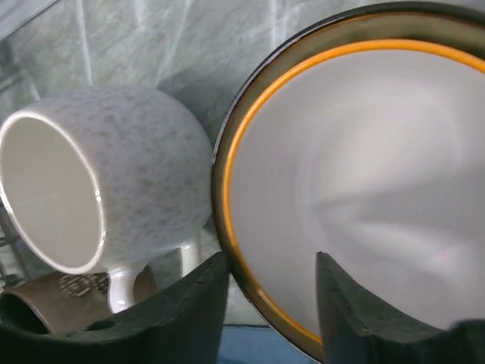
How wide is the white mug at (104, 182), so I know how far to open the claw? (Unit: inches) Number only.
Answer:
4.2
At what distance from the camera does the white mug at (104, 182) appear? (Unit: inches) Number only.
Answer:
5.7
